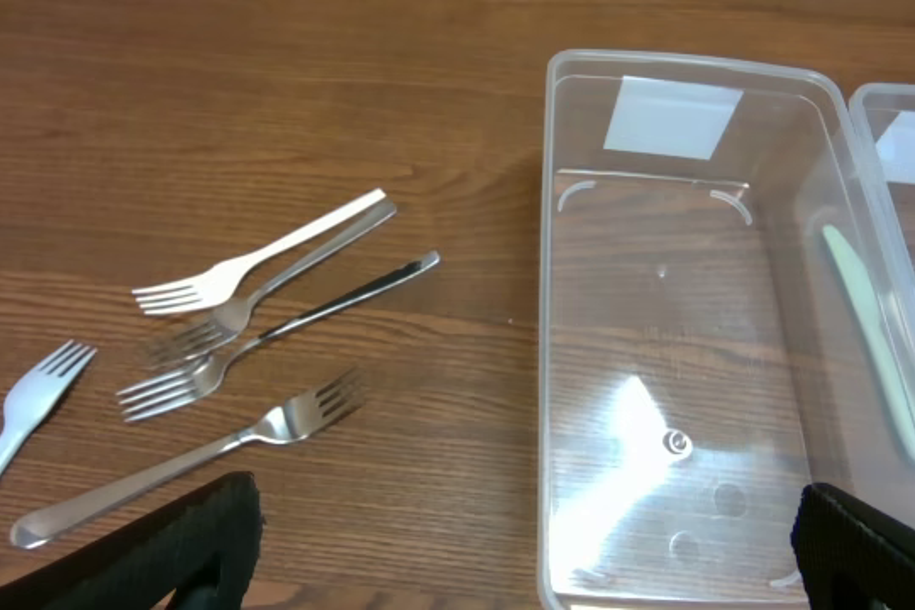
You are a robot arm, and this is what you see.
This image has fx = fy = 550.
### Moving the metal handle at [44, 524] only sideways to close the gap with the white plastic fork at [202, 290], does it go right or left?
right

### Between the metal handle and the white plastic fork at [202, 290], which has the smaller pixel column number, counting from the image's left edge: the white plastic fork at [202, 290] or the metal handle?
the metal handle

